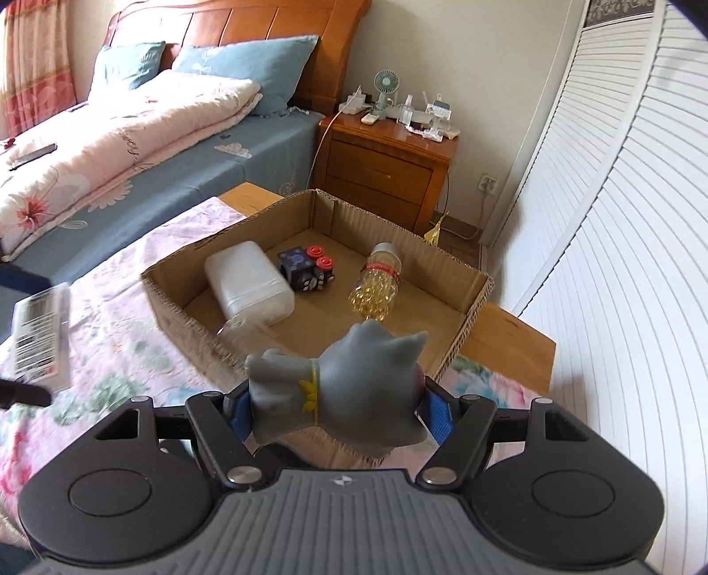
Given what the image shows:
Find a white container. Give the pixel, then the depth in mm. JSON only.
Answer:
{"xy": [248, 278], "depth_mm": 294}

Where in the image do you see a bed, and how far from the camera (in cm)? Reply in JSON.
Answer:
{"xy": [132, 146], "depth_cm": 63.6}

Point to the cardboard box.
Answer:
(473, 304)

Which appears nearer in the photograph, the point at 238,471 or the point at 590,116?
the point at 238,471

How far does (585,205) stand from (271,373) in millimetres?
708

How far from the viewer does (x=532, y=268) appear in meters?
0.833

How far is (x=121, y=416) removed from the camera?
7.1cm

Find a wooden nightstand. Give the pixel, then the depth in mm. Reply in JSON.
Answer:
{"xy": [390, 163], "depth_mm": 1039}

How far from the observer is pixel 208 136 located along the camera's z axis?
33.76 inches

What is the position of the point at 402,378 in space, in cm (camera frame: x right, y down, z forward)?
(2.1, 2.7, 11.3)

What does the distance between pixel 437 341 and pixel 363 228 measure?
0.532 feet

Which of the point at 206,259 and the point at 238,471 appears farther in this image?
the point at 206,259

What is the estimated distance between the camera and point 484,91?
3.445ft

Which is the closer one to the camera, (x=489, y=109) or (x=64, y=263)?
(x=64, y=263)

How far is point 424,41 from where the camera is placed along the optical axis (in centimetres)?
98.8

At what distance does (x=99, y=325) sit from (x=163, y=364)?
104mm

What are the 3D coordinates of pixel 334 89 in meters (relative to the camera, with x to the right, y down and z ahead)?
(-0.028, -0.837, 1.097)

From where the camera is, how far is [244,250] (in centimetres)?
31.7

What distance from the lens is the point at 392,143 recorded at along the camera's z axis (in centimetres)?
98.5

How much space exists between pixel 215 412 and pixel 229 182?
800mm

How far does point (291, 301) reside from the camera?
304mm

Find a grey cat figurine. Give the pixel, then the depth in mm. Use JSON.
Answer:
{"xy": [354, 389], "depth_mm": 111}
